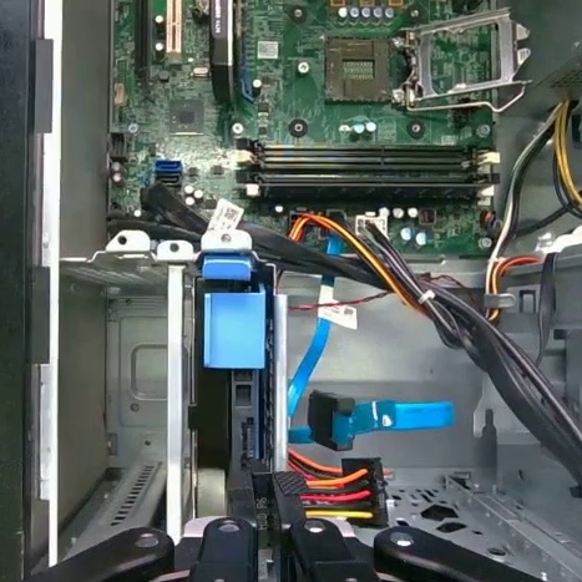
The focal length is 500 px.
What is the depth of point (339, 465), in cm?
32.4
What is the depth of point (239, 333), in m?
0.173
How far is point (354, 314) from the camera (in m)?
0.274
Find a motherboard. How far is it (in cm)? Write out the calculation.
Position in the image: (261, 105)
Opposite edges: (112, 128), (492, 128)
Apparent span = 492 - 112 = 380 px
Real span: about 24.4 cm
Depth = focal length * real span / apparent span = 500 * 24.4 / 380 = 32.1 cm
